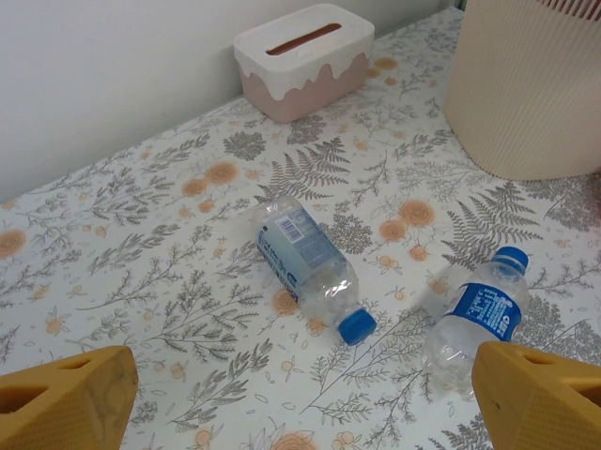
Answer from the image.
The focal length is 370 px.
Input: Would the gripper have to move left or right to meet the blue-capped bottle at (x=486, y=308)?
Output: right
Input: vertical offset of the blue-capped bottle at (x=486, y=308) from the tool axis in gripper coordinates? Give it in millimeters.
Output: 123 mm down
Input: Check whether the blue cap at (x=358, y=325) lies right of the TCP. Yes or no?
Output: yes
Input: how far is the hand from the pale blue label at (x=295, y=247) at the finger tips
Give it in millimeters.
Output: 258 mm
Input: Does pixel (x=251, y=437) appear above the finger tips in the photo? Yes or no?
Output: no
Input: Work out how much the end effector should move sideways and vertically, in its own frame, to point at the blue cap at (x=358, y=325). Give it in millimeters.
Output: 50 mm right, 146 mm down
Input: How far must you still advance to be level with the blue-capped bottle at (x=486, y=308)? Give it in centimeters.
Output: 17.9 cm
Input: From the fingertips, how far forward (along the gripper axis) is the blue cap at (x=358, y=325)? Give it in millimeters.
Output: 185 mm
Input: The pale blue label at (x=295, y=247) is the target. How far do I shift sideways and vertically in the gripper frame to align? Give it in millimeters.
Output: 6 mm left, 98 mm down
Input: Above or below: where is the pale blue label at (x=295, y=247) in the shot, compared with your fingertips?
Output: above
